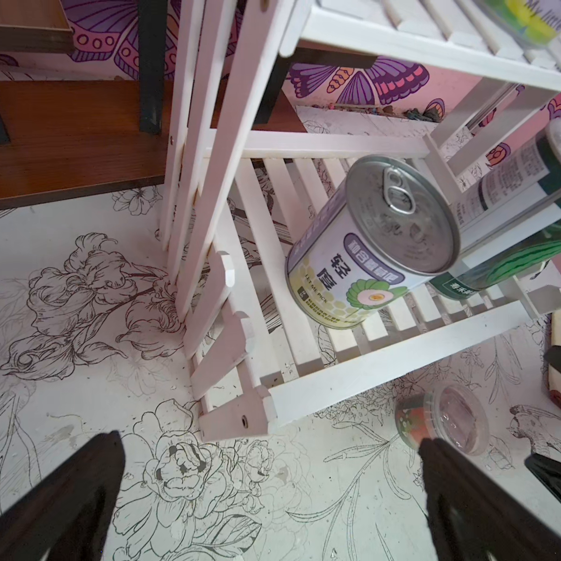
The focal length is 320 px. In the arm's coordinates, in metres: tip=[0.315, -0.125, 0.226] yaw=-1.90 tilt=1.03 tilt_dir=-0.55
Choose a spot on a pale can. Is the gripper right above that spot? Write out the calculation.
Pale can: pixel (381, 238)
Going straight down, the gripper lands at: (188, 463)
Gap right in the image ≈ 0.060 m
Gap up in the image ≈ 0.090 m
Image right, in the arm's axes = (cos(yaw), sin(yaw)) = (cos(-1.90), sin(-1.90)) = (-0.323, -0.946)
Image up, in the arm's axes = (-sin(yaw), cos(yaw)) = (0.946, -0.323)
Move = gap right * image right + gap up * image up = 0.060 * (-0.323, -0.946) + 0.090 * (0.946, -0.323) = (0.066, -0.086) m
New position = tip + move = (0.315, -0.125) + (0.066, -0.086) = (0.381, -0.211) m
Distance to move = sqrt(0.066^2 + (-0.086)^2) = 0.108 m
Lined up (within 0.02 m)? 0.108 >= 0.02, so no
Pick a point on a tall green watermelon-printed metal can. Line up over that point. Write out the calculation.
Tall green watermelon-printed metal can: pixel (558, 193)
Going straight down, the gripper lands at: (188, 463)
Gap right in the image ≈ 0.174 m
Gap up in the image ≈ 0.129 m
Image right, in the arm's axes = (cos(yaw), sin(yaw)) = (cos(-1.90), sin(-1.90)) = (-0.323, -0.946)
Image up, in the arm's axes = (-sin(yaw), cos(yaw)) = (0.946, -0.323)
Move = gap right * image right + gap up * image up = 0.174 * (-0.323, -0.946) + 0.129 * (0.946, -0.323) = (0.066, -0.206) m
New position = tip + move = (0.315, -0.125) + (0.066, -0.206) = (0.381, -0.331) m
Distance to move = sqrt(0.066^2 + (-0.206)^2) = 0.216 m
Lined up before moving (within 0.02 m)? 0.216 >= 0.02, so no
